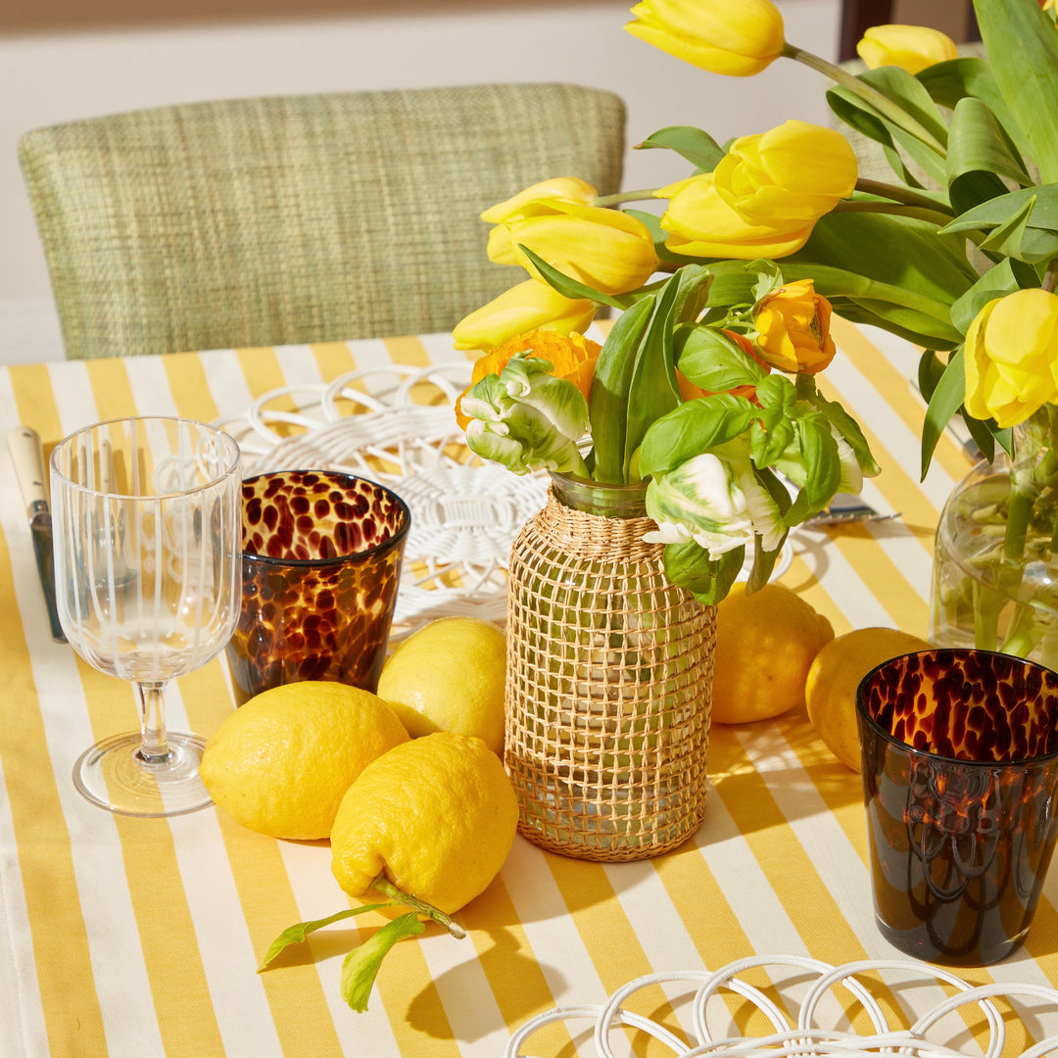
Q1. How long is the seagrass wrapped vase @ x=603, y=680 physically? Use inches. Format: JSON
A1. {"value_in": 6.2}

Q2. How long is the clear ribbed wine glass @ x=146, y=589 physically? Use inches. Format: JSON
A2. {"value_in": 6.8}

Q3. Give your best guess for how wide the brown spotted drinking glass @ x=316, y=579 is. Use inches. Format: JSON
A3. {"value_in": 3.8}

Q4. Would the clear ribbed wine glass @ x=146, y=589 go between two walls 1.4 in apart? Format: JSON
A4. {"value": false}

Q5. How wide is the seagrass wrapped vase @ x=603, y=680 from the gripper's point of view? Use inches. Format: JSON
A5. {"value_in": 3.4}

